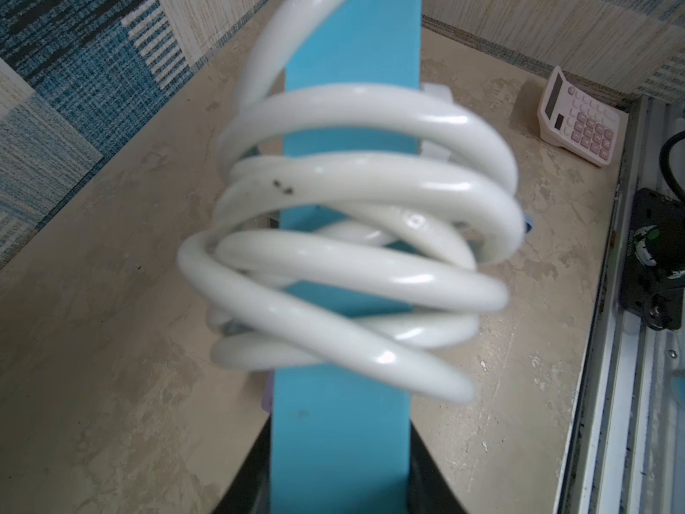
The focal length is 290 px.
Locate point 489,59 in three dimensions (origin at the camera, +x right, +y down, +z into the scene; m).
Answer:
(0.273, -0.344, 0.530)

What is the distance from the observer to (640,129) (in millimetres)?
491

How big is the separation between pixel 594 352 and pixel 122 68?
735 millimetres

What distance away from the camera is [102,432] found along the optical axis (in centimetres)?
31.4

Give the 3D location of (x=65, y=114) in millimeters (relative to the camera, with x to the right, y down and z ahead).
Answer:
(-361, -174, 365)

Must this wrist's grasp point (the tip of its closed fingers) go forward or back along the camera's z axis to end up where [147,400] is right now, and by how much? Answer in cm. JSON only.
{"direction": "forward", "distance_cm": 22.9}

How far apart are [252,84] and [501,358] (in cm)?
39.9

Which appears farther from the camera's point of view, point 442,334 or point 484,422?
point 484,422

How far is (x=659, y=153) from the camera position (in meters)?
0.471

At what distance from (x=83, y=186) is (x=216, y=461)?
40.7 cm

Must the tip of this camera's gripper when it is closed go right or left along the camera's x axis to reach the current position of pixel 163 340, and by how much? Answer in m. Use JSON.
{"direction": "left", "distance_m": 0.214}

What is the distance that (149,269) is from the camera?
0.373 metres

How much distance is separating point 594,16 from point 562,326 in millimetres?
484

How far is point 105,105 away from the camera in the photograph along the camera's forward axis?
1.328 feet

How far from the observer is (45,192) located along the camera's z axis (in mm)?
378

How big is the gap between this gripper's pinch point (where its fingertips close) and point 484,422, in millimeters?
321

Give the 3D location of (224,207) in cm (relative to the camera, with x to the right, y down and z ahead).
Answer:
(-2.7, -1.1, 6.5)

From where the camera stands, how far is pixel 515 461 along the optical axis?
0.328 m

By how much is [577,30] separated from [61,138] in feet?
2.689

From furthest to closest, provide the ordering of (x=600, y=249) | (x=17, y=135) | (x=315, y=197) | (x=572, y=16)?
(x=572, y=16) → (x=600, y=249) → (x=17, y=135) → (x=315, y=197)

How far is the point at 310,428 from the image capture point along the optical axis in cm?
6.7

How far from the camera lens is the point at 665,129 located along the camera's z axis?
49.2 cm

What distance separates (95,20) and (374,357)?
52.8 cm

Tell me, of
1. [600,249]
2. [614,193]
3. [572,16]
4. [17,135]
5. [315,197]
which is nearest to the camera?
[315,197]

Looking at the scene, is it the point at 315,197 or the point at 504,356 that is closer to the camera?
the point at 315,197

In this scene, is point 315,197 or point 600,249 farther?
point 600,249

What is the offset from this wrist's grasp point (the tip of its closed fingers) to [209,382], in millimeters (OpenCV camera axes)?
(-153, 87, 238)
